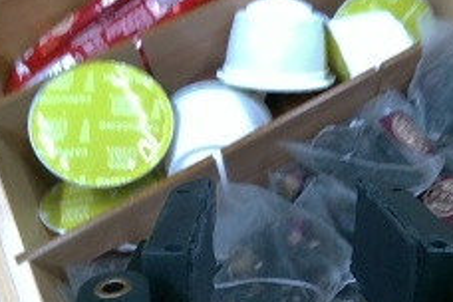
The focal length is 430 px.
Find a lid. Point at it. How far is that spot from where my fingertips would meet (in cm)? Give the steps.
Where the fingertips would meet: at (281, 205), depth ≈ 11.2 cm
Lid: at (100, 114), depth ≈ 16.4 cm
Ahead = object depth - fingertip depth = 16.4 - 11.2 = 5.2 cm
Right of the fingertips ≈ -6.5 cm
Down from the fingertips ≈ -3.2 cm
Straight-line distance = √(ahead² + right² + down²) = √(5.2² + (-6.5)² + (-3.2)²) = 8.9 cm
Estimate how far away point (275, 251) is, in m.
0.14
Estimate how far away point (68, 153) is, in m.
0.16
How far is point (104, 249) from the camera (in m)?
0.14
